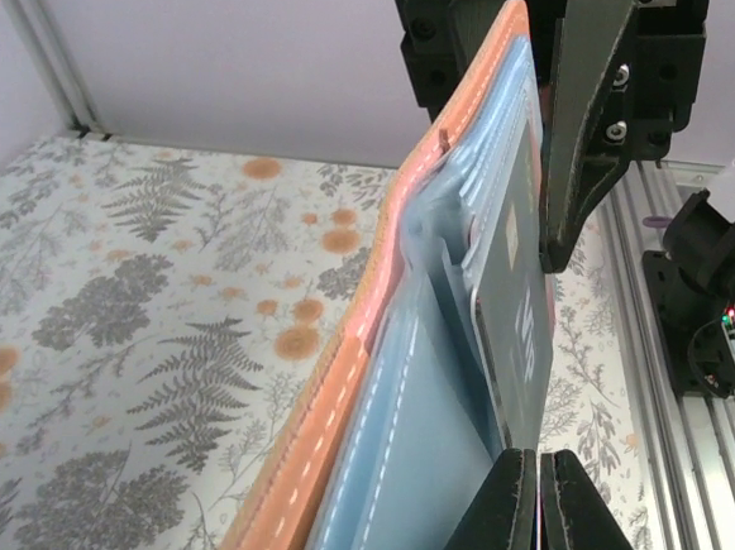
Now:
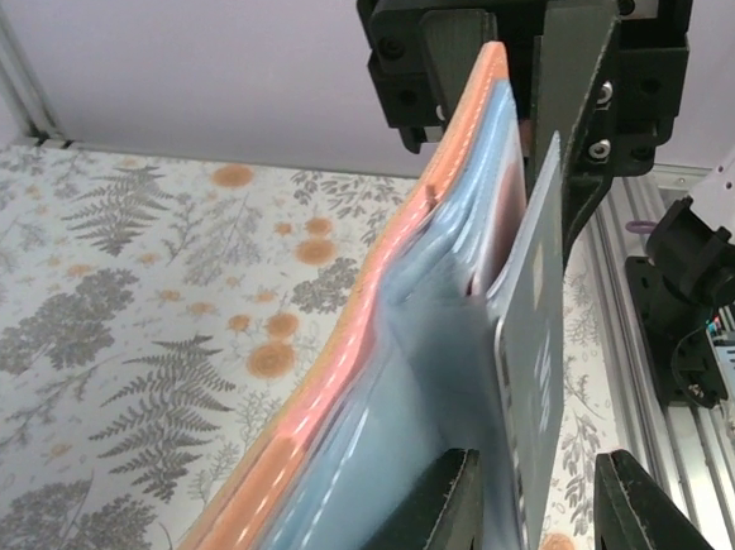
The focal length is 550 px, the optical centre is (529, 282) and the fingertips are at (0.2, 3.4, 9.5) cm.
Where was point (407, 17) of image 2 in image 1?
out of view
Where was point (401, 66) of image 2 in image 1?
[432, 46]
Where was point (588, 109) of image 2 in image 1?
[604, 88]
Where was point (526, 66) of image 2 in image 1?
[548, 47]
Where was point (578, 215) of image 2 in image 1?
[592, 191]
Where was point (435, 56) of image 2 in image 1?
[463, 37]
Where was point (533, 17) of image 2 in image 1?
[556, 1]
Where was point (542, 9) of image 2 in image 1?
out of view
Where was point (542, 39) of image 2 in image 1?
[563, 21]
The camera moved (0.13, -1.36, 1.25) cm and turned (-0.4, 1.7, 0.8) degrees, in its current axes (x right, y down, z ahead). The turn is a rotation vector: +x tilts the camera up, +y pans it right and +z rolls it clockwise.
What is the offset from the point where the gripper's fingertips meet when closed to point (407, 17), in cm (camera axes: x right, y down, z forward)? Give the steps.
Match in image 1: out of view, so can't triangulate
Estimated depth ≈ 15.7 cm
Right of the camera = (x − centre x) × depth ÷ focal length = (407 − 529) × 15.7 ÷ 550 = -3.5 cm
Down from the camera = (y − centre y) × depth ÷ focal length = (17 − 282) × 15.7 ÷ 550 = -7.6 cm
From the fingertips = (right, down, depth) − fingertips = (-3.5, -7.6, 15.7) − (0.2, 3.4, 9.5) = (-3.7, -11.0, 6.2) cm
Would the fingertips close on that exact spot? no
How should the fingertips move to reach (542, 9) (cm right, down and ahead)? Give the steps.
Match in image 1: out of view, so can't triangulate
Estimated depth ≈ 15.2 cm
Right of the camera = (x − centre x) × depth ÷ focal length = (542 − 529) × 15.2 ÷ 550 = 0.4 cm
Down from the camera = (y − centre y) × depth ÷ focal length = (9 − 282) × 15.2 ÷ 550 = -7.5 cm
From the fingertips = (right, down, depth) − fingertips = (0.4, -7.5, 15.2) − (0.2, 3.4, 9.5) = (0.2, -10.9, 5.7) cm
Would the fingertips close on that exact spot? no
